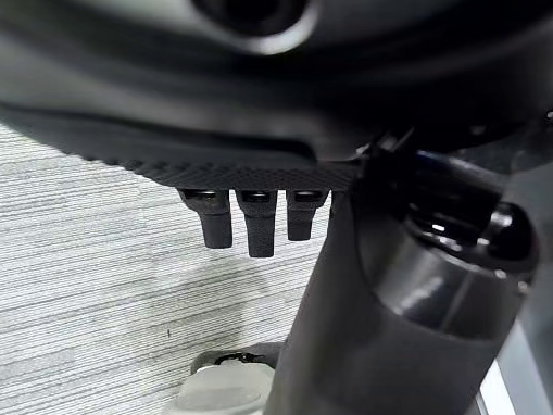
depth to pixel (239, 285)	57 cm
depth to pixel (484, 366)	6 cm
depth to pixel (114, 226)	58 cm
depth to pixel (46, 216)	57 cm
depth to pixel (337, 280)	7 cm
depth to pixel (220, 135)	6 cm
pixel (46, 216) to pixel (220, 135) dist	62 cm
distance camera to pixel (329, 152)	7 cm
